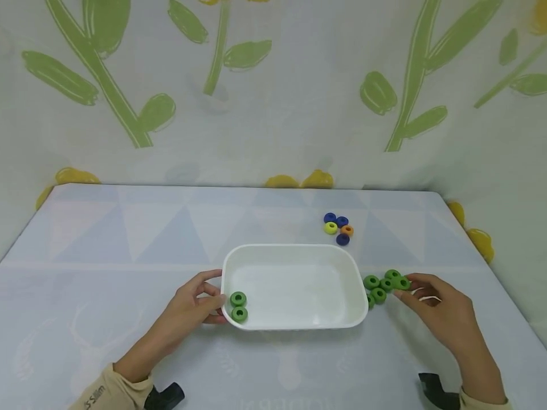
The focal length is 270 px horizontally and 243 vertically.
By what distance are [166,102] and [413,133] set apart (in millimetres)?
552

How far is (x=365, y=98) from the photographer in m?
0.557

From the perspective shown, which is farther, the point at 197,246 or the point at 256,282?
the point at 197,246

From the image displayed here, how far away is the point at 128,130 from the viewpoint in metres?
0.558

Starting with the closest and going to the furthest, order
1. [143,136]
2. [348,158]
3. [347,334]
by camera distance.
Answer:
1. [347,334]
2. [143,136]
3. [348,158]

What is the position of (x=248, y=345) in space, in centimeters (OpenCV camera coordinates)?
(-4.2, 26.0, 44.4)

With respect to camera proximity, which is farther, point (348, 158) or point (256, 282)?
point (348, 158)

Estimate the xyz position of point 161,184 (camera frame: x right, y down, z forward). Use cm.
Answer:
(-28.6, -5.8, 67.2)

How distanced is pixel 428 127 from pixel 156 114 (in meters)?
0.605

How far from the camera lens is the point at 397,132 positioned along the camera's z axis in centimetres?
62.6

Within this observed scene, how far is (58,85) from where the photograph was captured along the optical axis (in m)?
0.482

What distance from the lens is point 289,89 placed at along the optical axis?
0.530m

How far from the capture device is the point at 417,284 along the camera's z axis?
463mm

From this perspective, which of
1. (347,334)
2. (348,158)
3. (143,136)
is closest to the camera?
(347,334)

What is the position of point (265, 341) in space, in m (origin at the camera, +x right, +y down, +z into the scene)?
(-0.013, 0.254, 0.449)

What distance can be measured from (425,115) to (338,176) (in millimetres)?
242

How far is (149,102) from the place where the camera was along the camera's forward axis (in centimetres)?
51.7

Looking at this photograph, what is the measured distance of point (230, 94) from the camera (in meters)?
0.525

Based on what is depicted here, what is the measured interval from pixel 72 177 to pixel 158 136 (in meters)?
0.260

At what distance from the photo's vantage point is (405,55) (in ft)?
1.633

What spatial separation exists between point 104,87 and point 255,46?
29.0 centimetres

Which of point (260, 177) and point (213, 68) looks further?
point (260, 177)

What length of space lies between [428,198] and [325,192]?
277 mm
